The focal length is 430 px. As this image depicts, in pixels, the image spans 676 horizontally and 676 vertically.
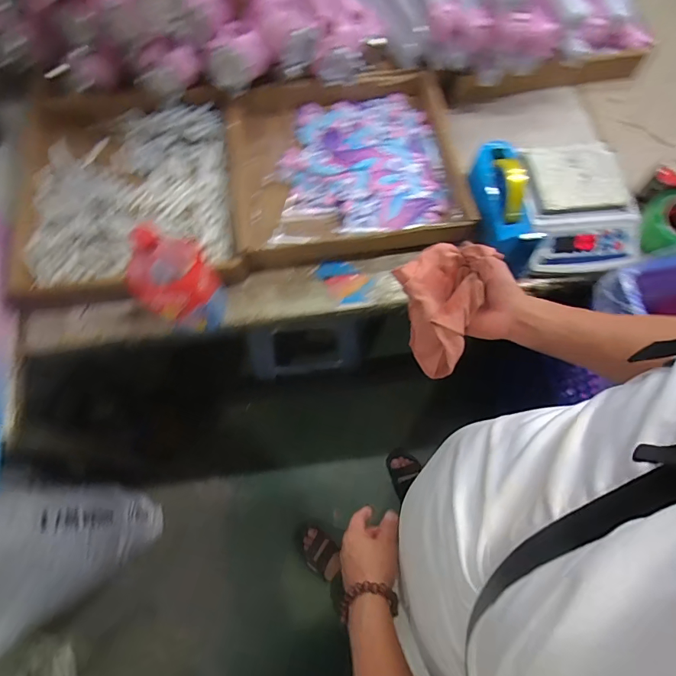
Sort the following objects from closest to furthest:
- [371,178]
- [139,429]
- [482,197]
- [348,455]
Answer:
[482,197], [371,178], [139,429], [348,455]

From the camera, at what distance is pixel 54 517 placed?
861 millimetres

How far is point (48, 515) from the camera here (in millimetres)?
851

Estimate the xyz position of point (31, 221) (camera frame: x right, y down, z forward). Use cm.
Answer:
(-50.7, -19.2, 71.3)

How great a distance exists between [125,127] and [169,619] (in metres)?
1.210

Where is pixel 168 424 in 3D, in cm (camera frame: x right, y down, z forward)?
(-48.9, 24.9, 124.4)

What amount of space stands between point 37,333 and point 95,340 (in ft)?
0.270

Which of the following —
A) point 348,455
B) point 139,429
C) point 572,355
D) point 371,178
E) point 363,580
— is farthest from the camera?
point 348,455

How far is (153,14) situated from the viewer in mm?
621

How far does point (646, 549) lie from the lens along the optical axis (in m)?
0.184

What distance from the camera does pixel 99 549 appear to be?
1002mm

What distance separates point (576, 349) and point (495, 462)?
8.28 inches

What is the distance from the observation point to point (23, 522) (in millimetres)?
789

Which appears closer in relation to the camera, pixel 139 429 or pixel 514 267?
pixel 514 267

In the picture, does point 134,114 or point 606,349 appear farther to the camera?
point 134,114

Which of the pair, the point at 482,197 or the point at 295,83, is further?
the point at 295,83

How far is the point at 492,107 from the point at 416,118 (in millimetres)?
163

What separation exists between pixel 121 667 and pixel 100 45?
135.8 centimetres

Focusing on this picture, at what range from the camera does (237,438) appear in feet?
4.334

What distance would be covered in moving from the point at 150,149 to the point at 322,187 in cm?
32.4

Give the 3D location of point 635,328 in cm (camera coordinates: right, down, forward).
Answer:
(32.1, -1.1, 46.6)

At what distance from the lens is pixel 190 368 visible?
123.5cm

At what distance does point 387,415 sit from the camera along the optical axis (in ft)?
4.444
